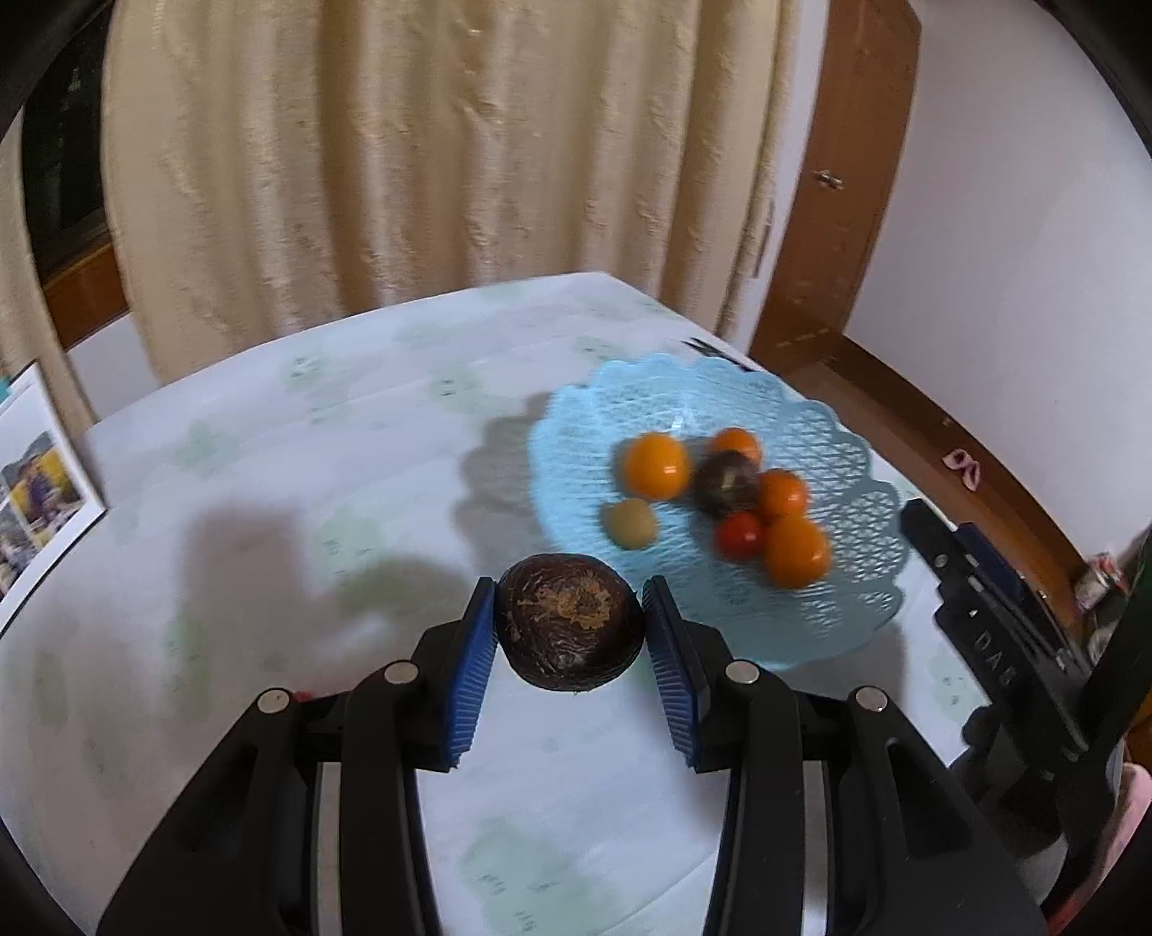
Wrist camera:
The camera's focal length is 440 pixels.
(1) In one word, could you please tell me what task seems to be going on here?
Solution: Sorting
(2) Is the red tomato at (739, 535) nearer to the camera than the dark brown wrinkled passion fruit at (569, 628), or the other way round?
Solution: The dark brown wrinkled passion fruit
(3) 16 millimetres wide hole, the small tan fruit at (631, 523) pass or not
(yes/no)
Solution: No
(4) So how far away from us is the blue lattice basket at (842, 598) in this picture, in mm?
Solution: About 196 millimetres
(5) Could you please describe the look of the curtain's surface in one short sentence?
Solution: The curtain is beige with a raised, textured pattern and vertical folds.
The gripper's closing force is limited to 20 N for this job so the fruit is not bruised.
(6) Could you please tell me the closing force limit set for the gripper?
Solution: 20 N
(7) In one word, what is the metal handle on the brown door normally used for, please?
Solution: Opening
